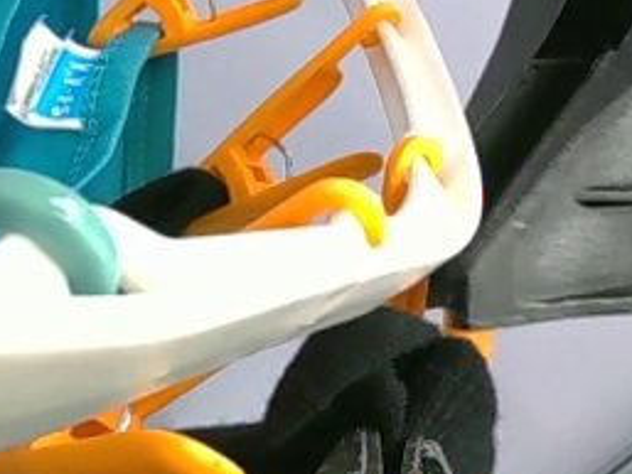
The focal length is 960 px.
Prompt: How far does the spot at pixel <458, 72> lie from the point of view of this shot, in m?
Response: 0.624 metres

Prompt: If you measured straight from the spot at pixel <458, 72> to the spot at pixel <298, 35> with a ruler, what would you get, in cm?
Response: 10.4 centimetres

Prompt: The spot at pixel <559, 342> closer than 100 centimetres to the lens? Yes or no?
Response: Yes

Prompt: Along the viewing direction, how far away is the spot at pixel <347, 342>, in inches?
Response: 5.8 inches

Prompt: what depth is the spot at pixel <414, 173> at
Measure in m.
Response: 0.155 metres

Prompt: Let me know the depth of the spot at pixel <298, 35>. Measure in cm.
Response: 61.8 centimetres

